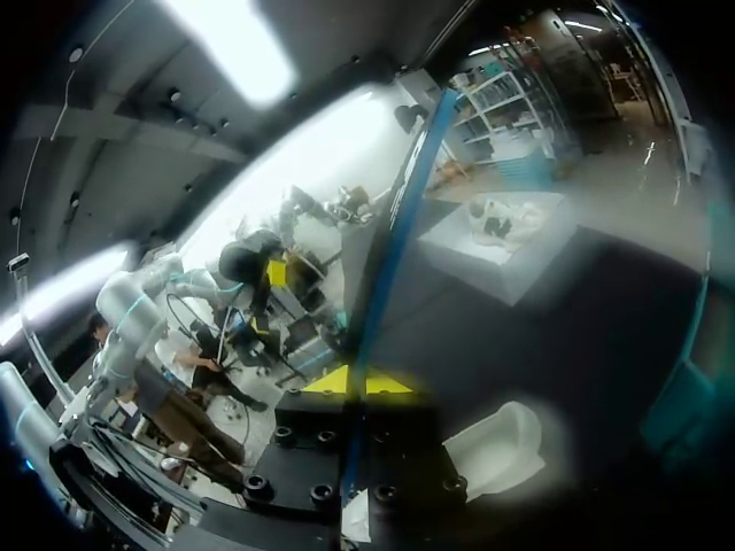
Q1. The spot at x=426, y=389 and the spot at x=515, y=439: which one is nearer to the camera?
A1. the spot at x=515, y=439

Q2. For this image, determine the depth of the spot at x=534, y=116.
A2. 1965 millimeters

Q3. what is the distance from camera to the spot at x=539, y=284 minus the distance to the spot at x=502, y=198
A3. -166 millimeters

